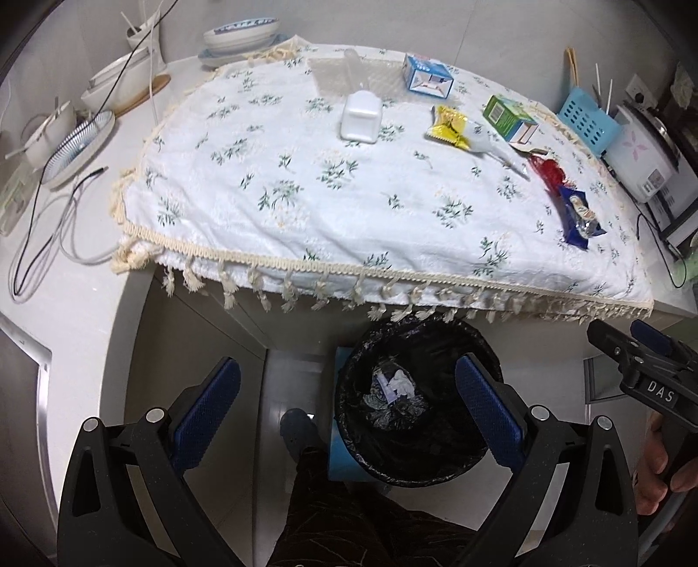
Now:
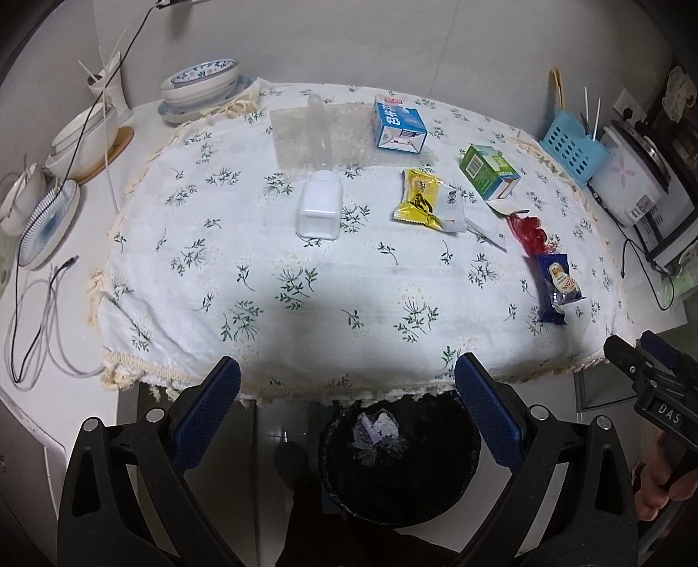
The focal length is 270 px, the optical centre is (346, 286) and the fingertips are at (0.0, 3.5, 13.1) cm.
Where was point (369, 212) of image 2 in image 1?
[404, 130]
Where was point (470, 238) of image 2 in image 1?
[496, 164]
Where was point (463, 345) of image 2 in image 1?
[499, 238]
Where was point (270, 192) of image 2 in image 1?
[311, 110]
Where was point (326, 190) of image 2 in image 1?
[368, 100]
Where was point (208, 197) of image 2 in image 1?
[251, 113]
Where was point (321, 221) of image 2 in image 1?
[363, 123]
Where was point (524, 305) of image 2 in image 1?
[550, 226]
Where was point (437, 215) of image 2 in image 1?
[466, 137]
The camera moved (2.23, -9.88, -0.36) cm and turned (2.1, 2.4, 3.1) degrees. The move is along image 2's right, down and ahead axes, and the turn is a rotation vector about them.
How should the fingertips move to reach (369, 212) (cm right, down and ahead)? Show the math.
In image 1: (404, 130)
Lens distortion: too large to triangulate
Depth ≈ 29.6 cm
Right of the camera ≈ 2.6 cm
Down from the camera ≈ -8.4 cm
From the fingertips = (right, down, depth) − fingertips = (2.6, -8.4, 29.6) − (0.0, 3.5, 13.1) = (2.6, -11.9, 16.5) cm
Between the fingers? no
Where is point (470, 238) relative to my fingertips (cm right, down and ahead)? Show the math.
In image 1: (496, 164)
Lens distortion: too large to triangulate
Depth ≈ 29.6 cm
Right of the camera ≈ 14.9 cm
Down from the camera ≈ -5.8 cm
From the fingertips = (right, down, depth) − fingertips = (14.9, -5.8, 29.6) − (0.0, 3.5, 13.1) = (14.9, -9.3, 16.5) cm
Between the fingers? no
